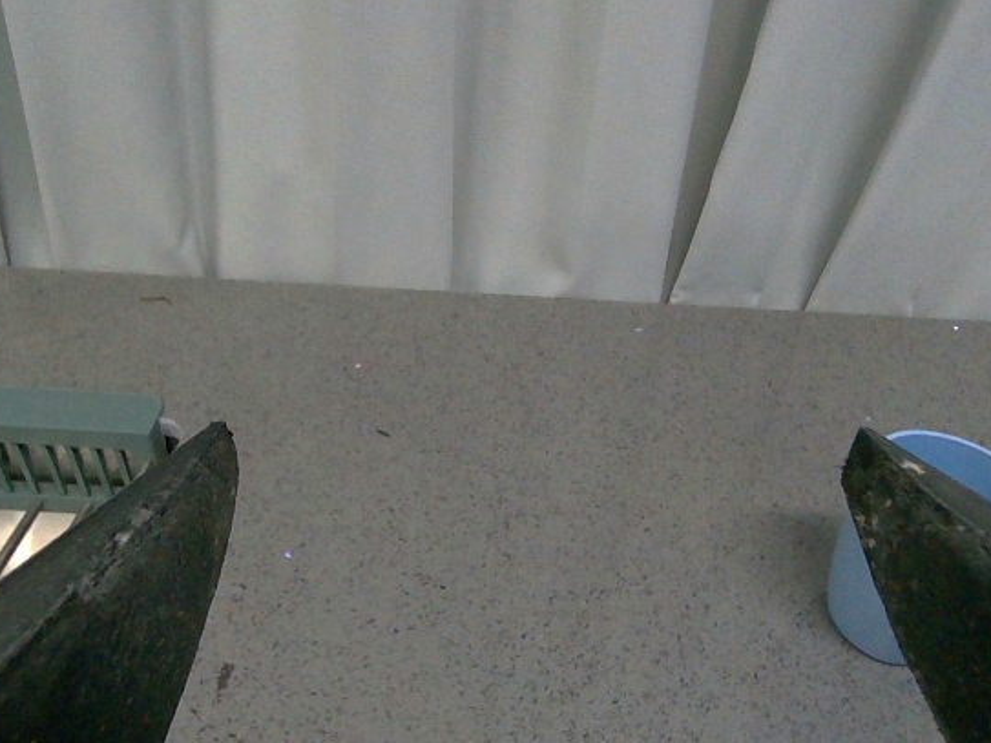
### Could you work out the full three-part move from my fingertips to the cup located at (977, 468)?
Right 24.1 cm, then down 17.5 cm, then forward 19.1 cm

